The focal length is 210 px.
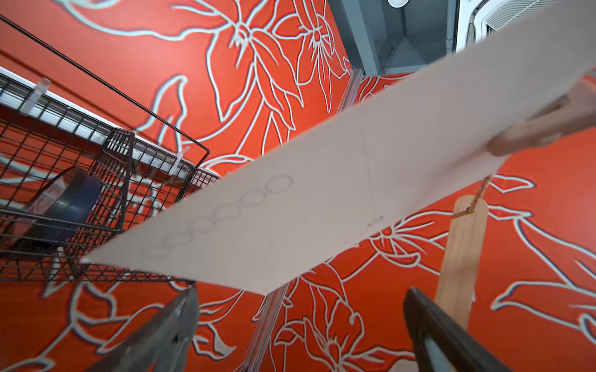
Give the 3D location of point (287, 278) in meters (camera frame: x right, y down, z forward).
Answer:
(-0.009, 0.061, 0.138)

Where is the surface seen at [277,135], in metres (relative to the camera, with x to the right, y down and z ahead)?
(-0.061, -0.105, 0.522)

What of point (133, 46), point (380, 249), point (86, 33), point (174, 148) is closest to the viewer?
point (86, 33)

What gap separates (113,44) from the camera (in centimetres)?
26.4

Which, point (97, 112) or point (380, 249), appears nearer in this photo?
point (97, 112)

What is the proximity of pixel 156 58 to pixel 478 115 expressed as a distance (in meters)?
0.383

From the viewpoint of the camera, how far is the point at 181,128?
0.346 metres

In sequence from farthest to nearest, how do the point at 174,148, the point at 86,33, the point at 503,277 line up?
the point at 503,277 > the point at 174,148 > the point at 86,33

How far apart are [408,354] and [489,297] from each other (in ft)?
0.628

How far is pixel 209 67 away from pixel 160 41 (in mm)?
75

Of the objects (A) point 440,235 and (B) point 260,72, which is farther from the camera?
(A) point 440,235

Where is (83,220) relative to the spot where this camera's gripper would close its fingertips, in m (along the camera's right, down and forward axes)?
(-0.189, -0.018, 0.086)

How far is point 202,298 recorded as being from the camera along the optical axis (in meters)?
0.439

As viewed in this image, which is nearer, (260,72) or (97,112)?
(97,112)

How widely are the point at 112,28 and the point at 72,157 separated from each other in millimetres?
157

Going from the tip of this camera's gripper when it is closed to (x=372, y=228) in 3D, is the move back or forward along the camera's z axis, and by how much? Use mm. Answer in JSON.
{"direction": "forward", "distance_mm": 26}

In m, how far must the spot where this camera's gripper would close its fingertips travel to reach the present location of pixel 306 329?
0.561

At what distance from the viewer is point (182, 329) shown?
8.4cm

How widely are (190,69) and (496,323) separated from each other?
68.5 cm

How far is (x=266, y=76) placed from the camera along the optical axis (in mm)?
461

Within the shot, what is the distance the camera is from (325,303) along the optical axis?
55.4cm

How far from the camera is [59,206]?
0.170m

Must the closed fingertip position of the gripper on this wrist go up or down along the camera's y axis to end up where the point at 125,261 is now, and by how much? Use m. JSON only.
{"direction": "up", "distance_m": 0.030}

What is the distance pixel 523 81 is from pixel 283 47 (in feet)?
1.681

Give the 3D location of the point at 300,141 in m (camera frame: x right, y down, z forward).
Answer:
(0.000, -0.008, 0.048)

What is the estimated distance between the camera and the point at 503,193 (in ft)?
1.456

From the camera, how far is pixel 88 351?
302mm
